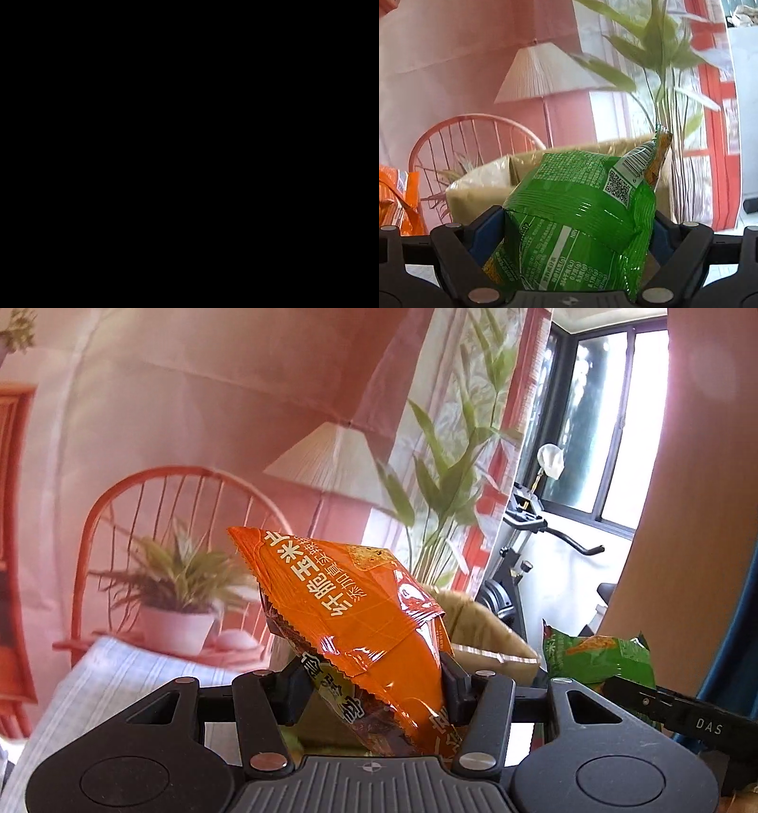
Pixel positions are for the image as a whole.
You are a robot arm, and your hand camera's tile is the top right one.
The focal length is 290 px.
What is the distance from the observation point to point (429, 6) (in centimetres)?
61.1

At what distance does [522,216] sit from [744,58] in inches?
65.81

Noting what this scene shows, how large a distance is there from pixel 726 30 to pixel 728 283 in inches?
29.76

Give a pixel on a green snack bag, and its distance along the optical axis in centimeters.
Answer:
(581, 223), 11.0 centimeters

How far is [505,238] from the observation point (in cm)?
12.0

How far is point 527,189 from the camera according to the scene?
0.129 metres

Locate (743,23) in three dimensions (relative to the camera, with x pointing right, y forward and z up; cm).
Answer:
(97.5, 131.2, 71.4)

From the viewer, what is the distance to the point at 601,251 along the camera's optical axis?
0.107 metres

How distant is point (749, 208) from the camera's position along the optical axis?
1375 mm

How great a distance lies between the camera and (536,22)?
627mm

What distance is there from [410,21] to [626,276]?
0.768m

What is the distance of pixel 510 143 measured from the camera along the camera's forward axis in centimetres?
69.7

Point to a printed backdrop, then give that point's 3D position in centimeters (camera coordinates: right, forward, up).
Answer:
[478,33], at (-21.4, 63.1, 28.2)

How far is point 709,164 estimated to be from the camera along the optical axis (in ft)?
2.279

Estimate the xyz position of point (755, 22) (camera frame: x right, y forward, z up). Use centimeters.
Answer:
(104.8, 128.6, 72.1)

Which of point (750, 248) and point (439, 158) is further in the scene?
point (439, 158)

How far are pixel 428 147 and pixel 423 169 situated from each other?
0.063 meters

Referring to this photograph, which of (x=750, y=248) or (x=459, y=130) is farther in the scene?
(x=459, y=130)

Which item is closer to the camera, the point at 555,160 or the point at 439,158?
the point at 555,160
